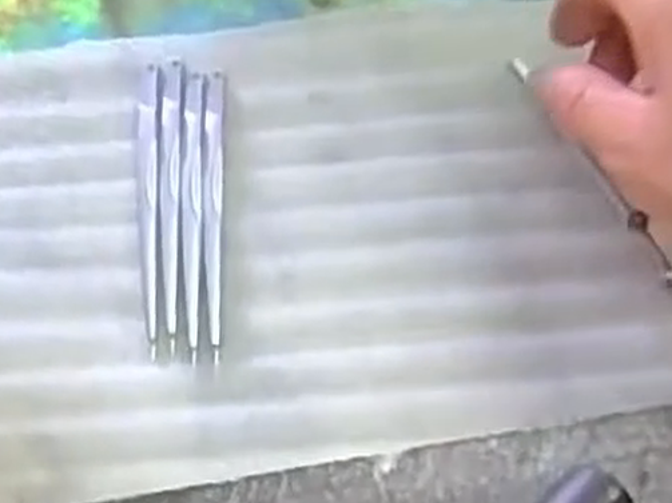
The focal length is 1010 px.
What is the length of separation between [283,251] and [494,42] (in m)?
0.12

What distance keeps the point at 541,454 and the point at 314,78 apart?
0.537 feet

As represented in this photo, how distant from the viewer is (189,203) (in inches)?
13.73

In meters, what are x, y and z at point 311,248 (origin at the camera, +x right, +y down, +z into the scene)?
(-0.009, -0.001, 0.356)

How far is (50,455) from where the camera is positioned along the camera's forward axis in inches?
12.23

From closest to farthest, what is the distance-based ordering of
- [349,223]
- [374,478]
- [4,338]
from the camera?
[374,478] → [4,338] → [349,223]

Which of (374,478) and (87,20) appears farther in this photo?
(87,20)

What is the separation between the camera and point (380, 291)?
1.167 feet

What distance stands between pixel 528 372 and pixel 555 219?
56mm

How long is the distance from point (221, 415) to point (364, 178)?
102 millimetres

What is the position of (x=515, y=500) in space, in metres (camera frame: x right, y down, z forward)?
(0.047, 0.067, 0.278)

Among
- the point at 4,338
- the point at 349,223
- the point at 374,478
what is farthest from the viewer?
the point at 349,223

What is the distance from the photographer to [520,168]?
379 mm

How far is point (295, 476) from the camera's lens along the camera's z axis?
270 mm

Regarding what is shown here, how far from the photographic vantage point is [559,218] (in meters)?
0.37

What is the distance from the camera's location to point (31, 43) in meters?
0.37

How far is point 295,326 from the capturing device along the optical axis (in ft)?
1.13

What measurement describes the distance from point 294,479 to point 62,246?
0.13m

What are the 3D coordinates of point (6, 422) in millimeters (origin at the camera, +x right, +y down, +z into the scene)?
(-105, 55, 310)

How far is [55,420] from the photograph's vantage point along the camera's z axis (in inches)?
12.37

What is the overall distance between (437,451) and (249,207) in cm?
11.7

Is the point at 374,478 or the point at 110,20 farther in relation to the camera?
the point at 110,20

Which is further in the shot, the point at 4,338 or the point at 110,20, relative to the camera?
the point at 110,20
